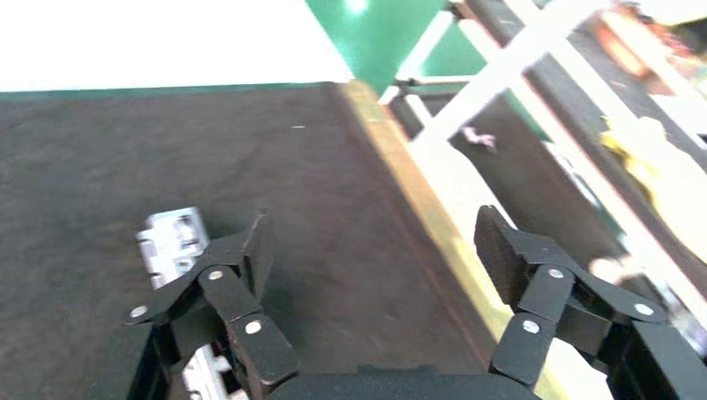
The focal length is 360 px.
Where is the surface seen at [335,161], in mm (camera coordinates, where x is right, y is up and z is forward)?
(-18, 42, 356)

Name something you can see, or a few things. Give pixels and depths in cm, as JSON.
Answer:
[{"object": "black container", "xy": [334, 167], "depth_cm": 35.2}]

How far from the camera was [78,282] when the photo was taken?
20.8 centimetres

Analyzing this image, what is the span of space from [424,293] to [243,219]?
0.173m

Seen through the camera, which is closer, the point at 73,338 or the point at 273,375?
the point at 273,375

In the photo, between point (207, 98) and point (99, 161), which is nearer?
point (99, 161)

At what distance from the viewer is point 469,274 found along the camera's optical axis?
365 millimetres

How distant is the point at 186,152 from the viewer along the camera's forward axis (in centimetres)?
28.2

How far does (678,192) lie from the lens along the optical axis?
724mm

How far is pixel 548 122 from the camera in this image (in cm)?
84.2

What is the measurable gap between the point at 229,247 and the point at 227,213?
0.510 feet

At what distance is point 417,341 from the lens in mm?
304

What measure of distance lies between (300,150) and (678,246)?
0.791 metres

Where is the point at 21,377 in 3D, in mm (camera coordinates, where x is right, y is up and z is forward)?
(-164, -86, 178)

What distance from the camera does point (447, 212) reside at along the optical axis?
15.44 inches

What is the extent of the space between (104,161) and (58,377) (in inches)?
5.38

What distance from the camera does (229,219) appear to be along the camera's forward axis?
27.4 centimetres

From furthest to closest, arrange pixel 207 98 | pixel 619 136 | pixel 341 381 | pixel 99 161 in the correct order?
1. pixel 619 136
2. pixel 207 98
3. pixel 99 161
4. pixel 341 381
